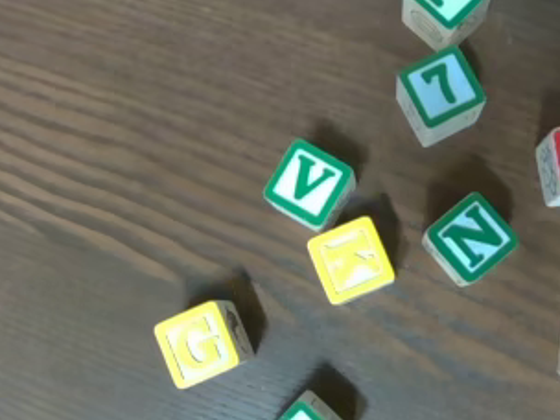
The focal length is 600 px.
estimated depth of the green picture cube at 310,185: 26 centimetres.
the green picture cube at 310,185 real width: 3 centimetres.
